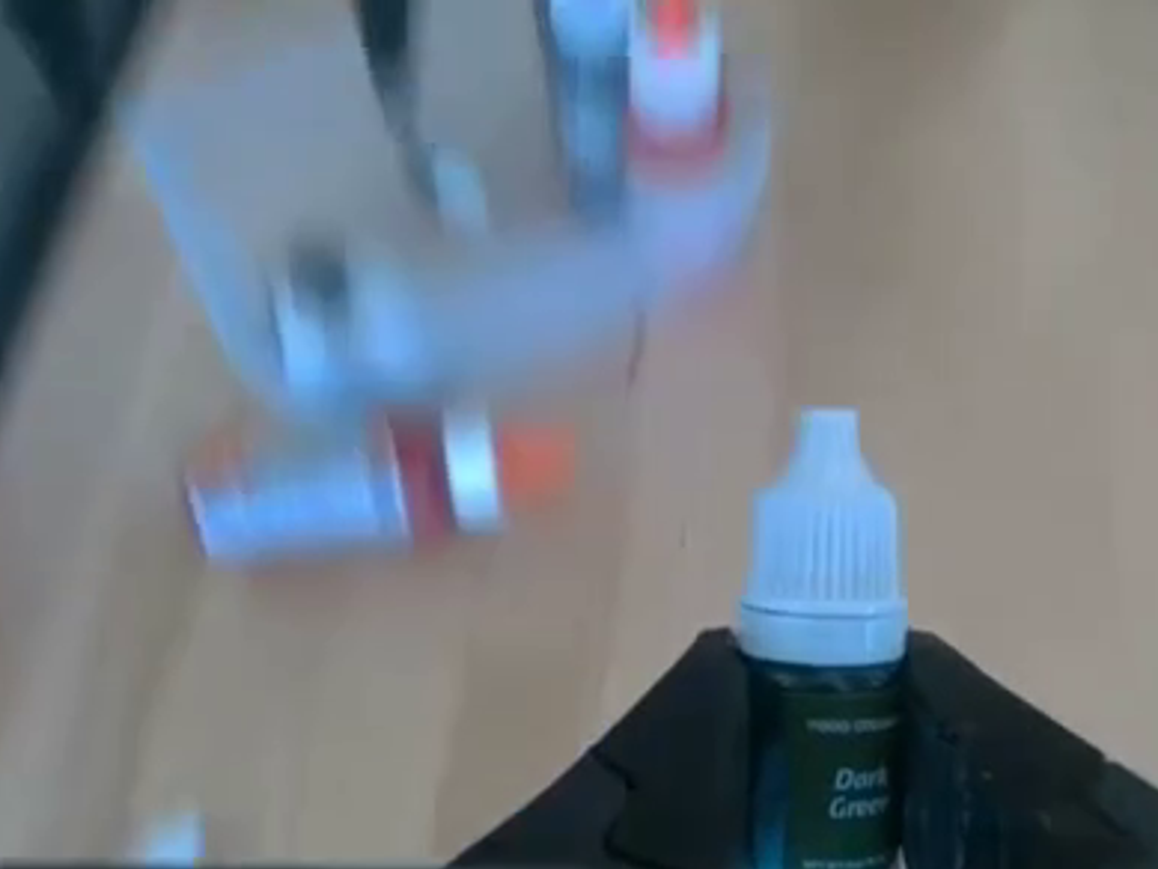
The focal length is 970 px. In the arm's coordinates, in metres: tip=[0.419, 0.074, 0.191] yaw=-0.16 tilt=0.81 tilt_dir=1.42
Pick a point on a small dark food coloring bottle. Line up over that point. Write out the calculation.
Small dark food coloring bottle: at (820, 611)
Where the gripper would land: (807, 701)
Gap right in the image ≈ -0.001 m
Gap up in the image ≈ 0.004 m
Image right, in the arm's axes = (cos(yaw), sin(yaw)) = (cos(-0.16), sin(-0.16)) = (0.987, -0.159)
Image up, in the arm's axes = (-sin(yaw), cos(yaw)) = (0.159, 0.987)
Move = gap right × image right + gap up × image up = -0.001 × (0.987, -0.159) + 0.004 × (0.159, 0.987) = (0.000, 0.004) m
New position = tip + move = (0.419, 0.074) + (0.000, 0.004) = (0.419, 0.078) m
Length of the move = √(0.000² + 0.004²) = 0.004 m
Already lined up (within 0.02 m)? 0.004 < 0.02, so yes
